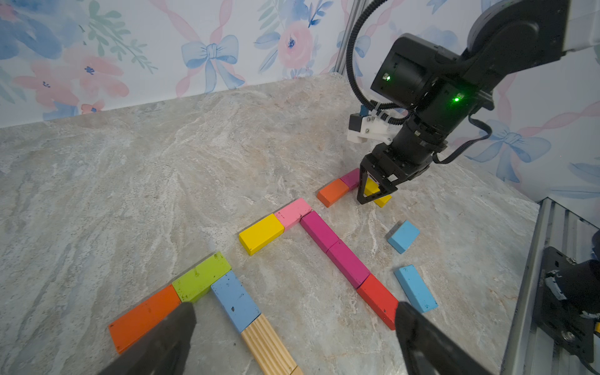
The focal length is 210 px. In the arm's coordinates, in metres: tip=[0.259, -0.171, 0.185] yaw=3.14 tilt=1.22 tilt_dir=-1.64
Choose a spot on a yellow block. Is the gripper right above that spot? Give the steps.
Yellow block: at (267, 229)
Spot straight below the gripper: (267, 358)
Gap right in the image ≈ -0.011 m
Gap up in the image ≈ 0.140 m
Image right, in the arm's axes = (cos(yaw), sin(yaw)) = (cos(3.14), sin(3.14)) = (-1.000, 0.002)
Image up, in the arm's axes = (-sin(yaw), cos(yaw)) = (-0.002, -1.000)
Move = gap right × image right + gap up × image up = -0.011 × (-1.000, 0.002) + 0.140 × (-0.002, -1.000) = (0.011, -0.140) m
Goal = tip + move = (0.259, -0.171) + (0.011, -0.140) = (0.270, -0.311) m
Length of the move = √(0.011² + (-0.140)²) = 0.140 m
Lined up (within 0.02 m)? 0.140 ≥ 0.02, so no
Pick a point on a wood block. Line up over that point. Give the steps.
Wood block: at (273, 358)
Spot straight below the gripper: (267, 358)
Gap right in the image ≈ 0.007 m
Gap up in the image ≈ 0.000 m
Image right, in the arm's axes = (cos(yaw), sin(yaw)) = (cos(3.14), sin(3.14)) = (-1.000, 0.002)
Image up, in the arm's axes = (-sin(yaw), cos(yaw)) = (-0.002, -1.000)
Move = gap right × image right + gap up × image up = 0.007 × (-1.000, 0.002) + 0.000 × (-0.002, -1.000) = (-0.007, 0.000) m
Goal = tip + move = (0.259, -0.171) + (-0.007, 0.000) = (0.252, -0.171) m
Length of the move = √((-0.007)² + 0.000²) = 0.007 m
Lined up already (within 0.02 m)? 0.007 < 0.02, so yes
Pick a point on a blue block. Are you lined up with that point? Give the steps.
Blue block: at (419, 296)
Spot straight below the gripper: (267, 358)
Gap right in the image ≈ 0.206 m
Gap up in the image ≈ 0.067 m
Image right, in the arm's axes = (cos(yaw), sin(yaw)) = (cos(3.14), sin(3.14)) = (-1.000, 0.002)
Image up, in the arm's axes = (-sin(yaw), cos(yaw)) = (-0.002, -1.000)
Move = gap right × image right + gap up × image up = 0.206 × (-1.000, 0.002) + 0.067 × (-0.002, -1.000) = (-0.206, -0.067) m
Goal = tip + move = (0.259, -0.171) + (-0.206, -0.067) = (0.053, -0.238) m
Length of the move = √((-0.206)² + (-0.067)²) = 0.217 m
Lined up (within 0.02 m)? 0.217 ≥ 0.02, so no
